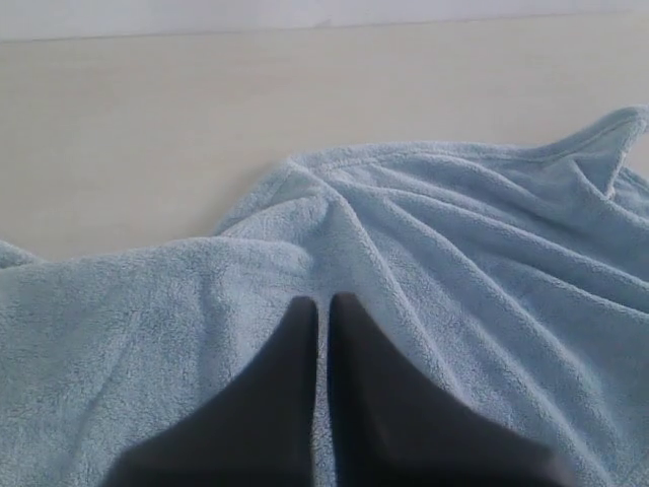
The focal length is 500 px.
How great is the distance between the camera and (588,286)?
16.06 inches

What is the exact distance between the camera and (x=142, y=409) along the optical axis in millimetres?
288

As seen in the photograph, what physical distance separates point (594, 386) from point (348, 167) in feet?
0.833

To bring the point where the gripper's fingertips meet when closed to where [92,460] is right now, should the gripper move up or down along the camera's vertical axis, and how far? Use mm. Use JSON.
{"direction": "down", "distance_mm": 95}

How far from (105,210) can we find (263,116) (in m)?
0.174

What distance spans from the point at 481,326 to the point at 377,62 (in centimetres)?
34.3

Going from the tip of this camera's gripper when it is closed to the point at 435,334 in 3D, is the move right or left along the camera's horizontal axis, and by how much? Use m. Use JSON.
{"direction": "right", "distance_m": 0.078}

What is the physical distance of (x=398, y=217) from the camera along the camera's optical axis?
41.2cm

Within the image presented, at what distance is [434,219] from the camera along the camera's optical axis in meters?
0.423

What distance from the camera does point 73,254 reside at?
0.343 m

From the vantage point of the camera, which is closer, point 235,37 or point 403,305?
point 403,305

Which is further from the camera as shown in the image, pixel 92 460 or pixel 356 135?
pixel 356 135

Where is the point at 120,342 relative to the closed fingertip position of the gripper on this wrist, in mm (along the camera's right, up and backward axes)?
(-126, -43, -190)

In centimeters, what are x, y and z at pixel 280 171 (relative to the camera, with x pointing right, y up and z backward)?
(-3.6, 4.2, -42.7)

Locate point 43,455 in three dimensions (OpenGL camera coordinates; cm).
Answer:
(-14.6, -12.3, -26.4)

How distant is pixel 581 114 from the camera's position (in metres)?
0.587

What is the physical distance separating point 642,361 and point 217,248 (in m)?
0.316

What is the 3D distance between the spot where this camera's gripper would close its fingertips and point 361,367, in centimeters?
3.9

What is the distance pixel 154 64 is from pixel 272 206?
214mm

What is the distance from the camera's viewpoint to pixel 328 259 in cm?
38.2

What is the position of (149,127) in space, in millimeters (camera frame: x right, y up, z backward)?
(-150, 81, -436)

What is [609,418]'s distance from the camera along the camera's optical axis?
0.331 meters

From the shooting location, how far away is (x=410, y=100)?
1.775ft

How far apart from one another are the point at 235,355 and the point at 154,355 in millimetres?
49

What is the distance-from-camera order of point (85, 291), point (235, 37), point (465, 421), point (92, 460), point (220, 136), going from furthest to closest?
point (235, 37)
point (220, 136)
point (85, 291)
point (92, 460)
point (465, 421)

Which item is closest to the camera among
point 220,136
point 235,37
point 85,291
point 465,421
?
point 465,421

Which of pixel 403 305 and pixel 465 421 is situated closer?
pixel 465 421
